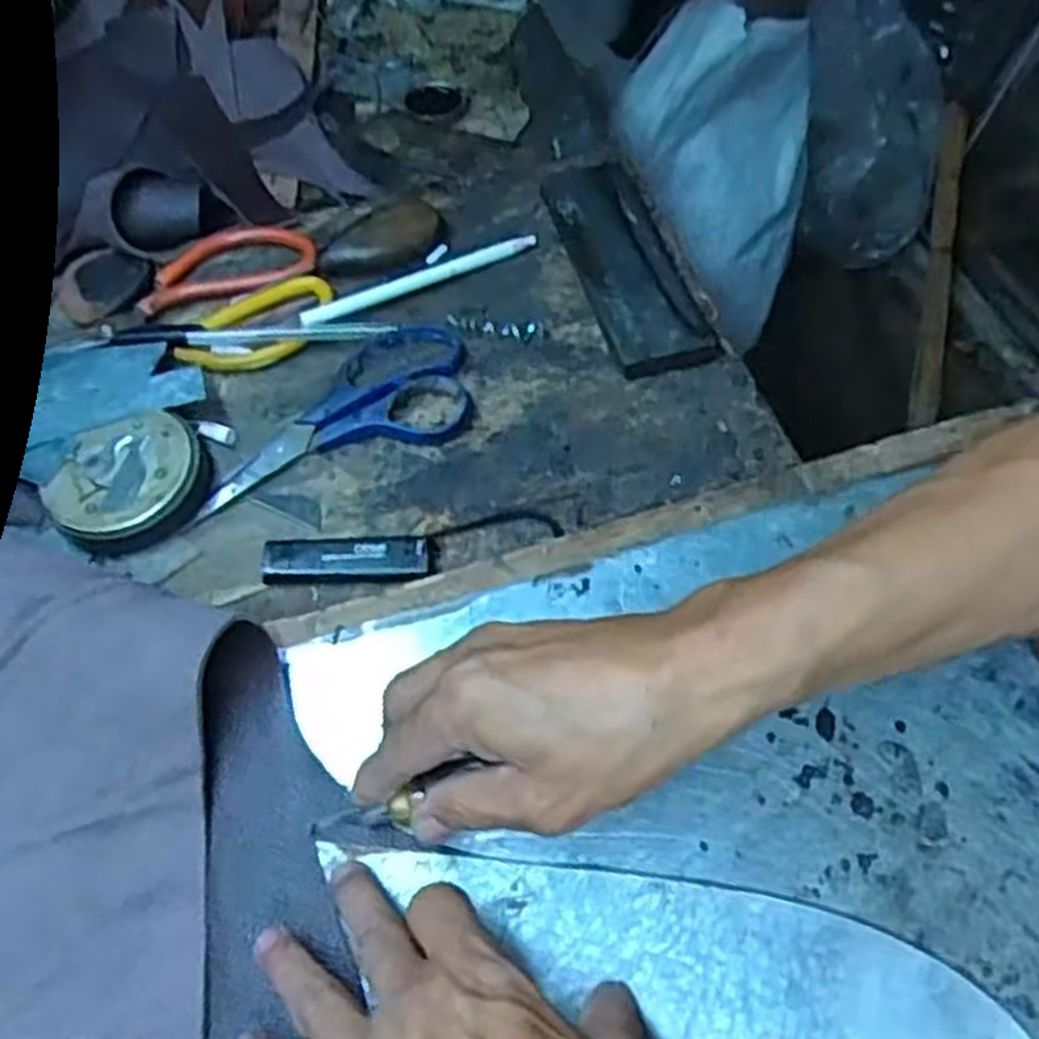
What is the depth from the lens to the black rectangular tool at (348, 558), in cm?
48.2
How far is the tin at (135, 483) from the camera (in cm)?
49.2
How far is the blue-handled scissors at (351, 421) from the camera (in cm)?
52.0
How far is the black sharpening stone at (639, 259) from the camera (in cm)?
56.8
